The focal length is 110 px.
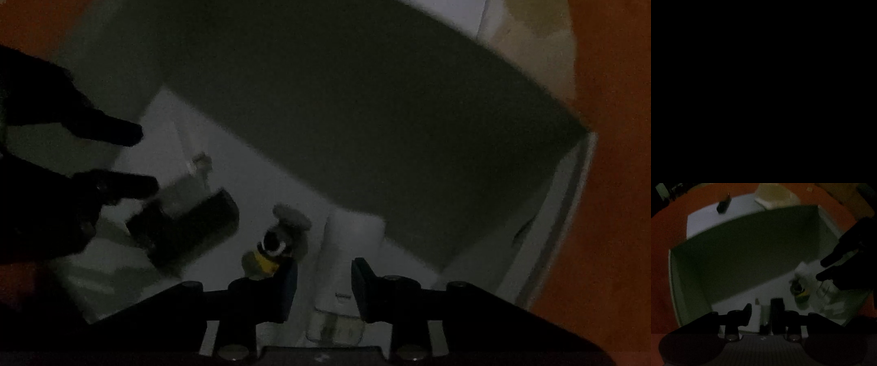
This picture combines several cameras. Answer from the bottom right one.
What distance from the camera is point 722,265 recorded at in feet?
0.864

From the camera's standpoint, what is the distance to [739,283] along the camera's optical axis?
0.254 m

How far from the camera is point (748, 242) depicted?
236 millimetres

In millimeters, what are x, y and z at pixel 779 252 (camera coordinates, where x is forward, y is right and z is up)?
(287, 44, 59)

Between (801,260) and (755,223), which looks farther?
(801,260)

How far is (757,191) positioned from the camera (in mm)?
277

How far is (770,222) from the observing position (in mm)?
208

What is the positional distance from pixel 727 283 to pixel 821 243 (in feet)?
0.882

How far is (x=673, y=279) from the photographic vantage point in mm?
122

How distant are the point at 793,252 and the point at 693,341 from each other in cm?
29.5

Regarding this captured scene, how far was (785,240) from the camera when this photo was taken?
0.961 ft

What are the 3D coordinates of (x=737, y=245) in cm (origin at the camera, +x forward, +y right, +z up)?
(22.9, -5.9, 6.6)

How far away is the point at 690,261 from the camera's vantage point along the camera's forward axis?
0.194 metres

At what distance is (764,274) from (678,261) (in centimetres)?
19.9

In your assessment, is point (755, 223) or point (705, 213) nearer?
point (755, 223)

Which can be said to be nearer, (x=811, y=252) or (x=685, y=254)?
(x=685, y=254)

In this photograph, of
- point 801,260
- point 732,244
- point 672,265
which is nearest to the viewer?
point 672,265

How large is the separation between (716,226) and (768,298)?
19.1 cm

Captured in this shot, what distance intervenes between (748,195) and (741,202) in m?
0.056

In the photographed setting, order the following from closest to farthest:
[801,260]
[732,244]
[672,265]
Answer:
[672,265]
[732,244]
[801,260]

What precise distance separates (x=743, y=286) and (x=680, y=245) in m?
0.170

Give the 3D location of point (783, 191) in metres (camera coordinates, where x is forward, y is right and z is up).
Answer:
(0.236, 0.055, 0.241)

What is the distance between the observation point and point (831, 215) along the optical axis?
15.28 inches
